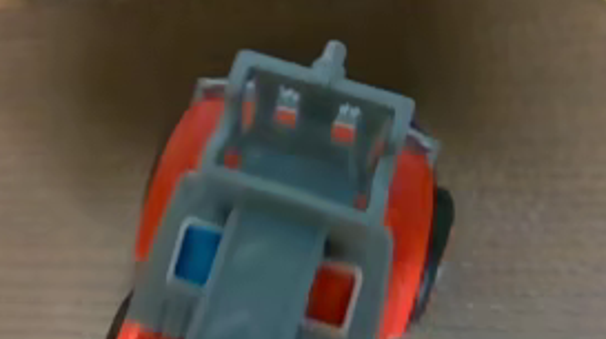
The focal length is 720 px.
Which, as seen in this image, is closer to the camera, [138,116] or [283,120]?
[283,120]

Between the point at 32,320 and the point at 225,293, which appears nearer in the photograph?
the point at 225,293

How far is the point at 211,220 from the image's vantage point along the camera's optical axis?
108 millimetres

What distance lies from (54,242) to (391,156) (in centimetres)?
11.7

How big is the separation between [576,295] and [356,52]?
7.8 cm

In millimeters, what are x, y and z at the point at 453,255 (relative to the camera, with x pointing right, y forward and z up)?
(35, 183, -21)

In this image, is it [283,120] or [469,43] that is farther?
[469,43]

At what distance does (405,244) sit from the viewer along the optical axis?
0.141m

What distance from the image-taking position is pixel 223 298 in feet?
0.323

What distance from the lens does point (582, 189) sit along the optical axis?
18.1 centimetres

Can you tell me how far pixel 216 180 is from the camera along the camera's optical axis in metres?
0.103

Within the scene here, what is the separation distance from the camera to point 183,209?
11.2 cm

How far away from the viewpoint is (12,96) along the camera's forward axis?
0.189 metres

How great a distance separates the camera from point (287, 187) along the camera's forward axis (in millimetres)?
103

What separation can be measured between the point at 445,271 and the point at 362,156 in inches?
3.33

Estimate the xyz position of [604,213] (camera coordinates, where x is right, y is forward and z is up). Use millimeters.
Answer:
(69, 181, -10)

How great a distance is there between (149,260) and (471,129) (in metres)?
0.098

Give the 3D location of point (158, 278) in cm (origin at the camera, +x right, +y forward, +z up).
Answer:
(-2.3, 11.1, -1.7)

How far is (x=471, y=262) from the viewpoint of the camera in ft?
0.600

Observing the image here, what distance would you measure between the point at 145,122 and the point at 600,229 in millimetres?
113
